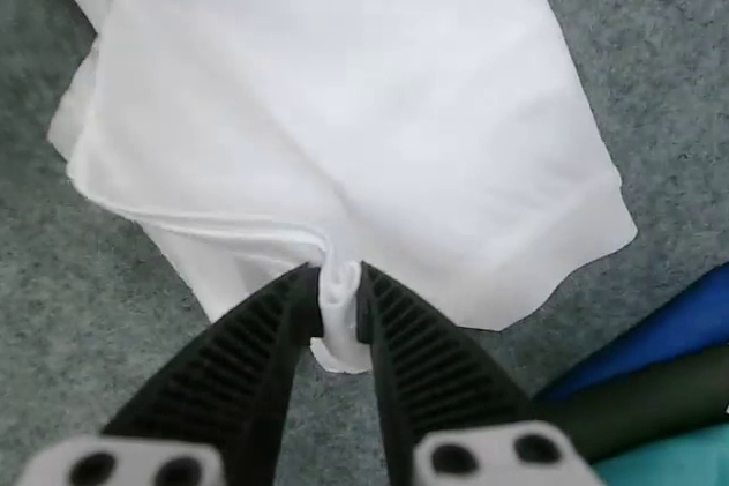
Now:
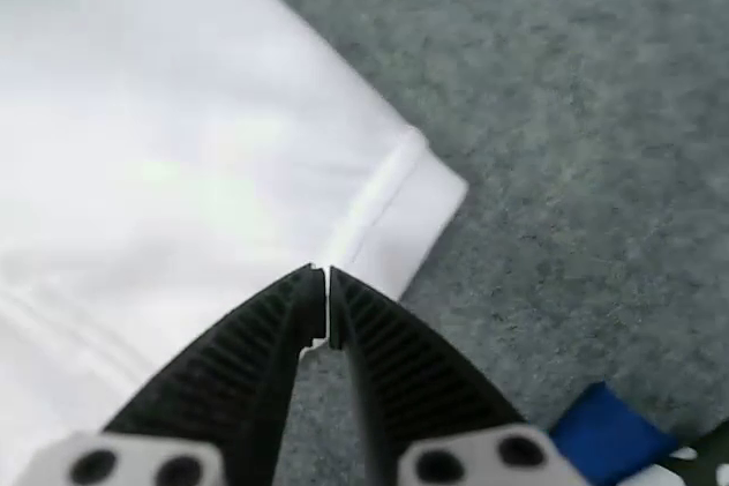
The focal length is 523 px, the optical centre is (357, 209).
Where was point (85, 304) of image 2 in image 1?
[370, 36]
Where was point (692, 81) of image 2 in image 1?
out of view
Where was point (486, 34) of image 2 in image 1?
out of view
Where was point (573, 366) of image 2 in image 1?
[712, 244]
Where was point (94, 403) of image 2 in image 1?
[346, 133]
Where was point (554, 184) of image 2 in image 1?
out of view
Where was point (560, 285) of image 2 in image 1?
[726, 167]
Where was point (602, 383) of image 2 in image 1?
out of view
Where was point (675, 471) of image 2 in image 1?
out of view
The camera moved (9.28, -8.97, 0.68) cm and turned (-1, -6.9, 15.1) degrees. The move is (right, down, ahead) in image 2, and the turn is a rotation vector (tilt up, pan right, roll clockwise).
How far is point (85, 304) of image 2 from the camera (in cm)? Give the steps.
Same point in image 1: (370, 36)
Lens distortion: small
Without the rotation = (370, 36) rotated by (1, 6.9, -15.1) degrees = (386, 19)
Parallax in x = 386 − 85 = 301 px
Pixels from centre = 386 − 357 = 29 px
Depth = (focal length × move right − pixels from centre × move ahead) / parallax = (523 × 9.28 − 29 × 0.68) / 301 = (4853.44 − 19.72) / 301 = 4833.72 / 301 = 16.1 cm
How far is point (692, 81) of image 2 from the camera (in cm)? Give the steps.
Same point in image 1: out of view, so can't triangulate
Depth ≈ 18.0 cm
